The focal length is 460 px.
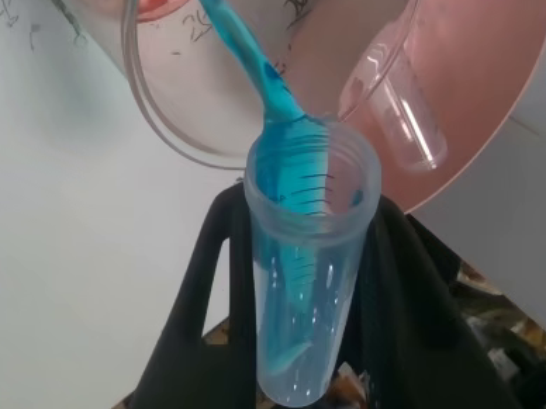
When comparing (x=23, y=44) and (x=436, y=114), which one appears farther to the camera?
(x=436, y=114)

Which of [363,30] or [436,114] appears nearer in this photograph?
[363,30]

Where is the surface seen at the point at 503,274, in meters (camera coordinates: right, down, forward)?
(0.303, 0.093, 0.601)

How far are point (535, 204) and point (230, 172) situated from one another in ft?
1.130

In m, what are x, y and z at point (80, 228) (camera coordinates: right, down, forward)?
(-0.103, 0.013, 0.241)

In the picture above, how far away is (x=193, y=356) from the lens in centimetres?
7.7

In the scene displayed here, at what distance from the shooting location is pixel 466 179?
1.794 ft

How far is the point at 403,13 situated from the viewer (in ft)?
0.545

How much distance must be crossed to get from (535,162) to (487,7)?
228 millimetres

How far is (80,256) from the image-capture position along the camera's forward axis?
25.3cm

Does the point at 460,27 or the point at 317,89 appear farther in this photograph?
the point at 460,27

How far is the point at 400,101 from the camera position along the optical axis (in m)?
0.273

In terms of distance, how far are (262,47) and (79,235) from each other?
0.138 m

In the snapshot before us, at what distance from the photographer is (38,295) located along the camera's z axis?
254 mm

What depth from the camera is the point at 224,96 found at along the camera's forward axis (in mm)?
241

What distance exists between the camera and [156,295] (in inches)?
12.46

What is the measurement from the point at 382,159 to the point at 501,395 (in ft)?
0.757

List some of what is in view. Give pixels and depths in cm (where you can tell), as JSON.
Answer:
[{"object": "clear empty tube", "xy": [398, 99]}, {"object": "blue stream", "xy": [241, 42]}, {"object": "container", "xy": [149, 99]}, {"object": "pink bowl", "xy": [501, 79], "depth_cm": 26.8}]
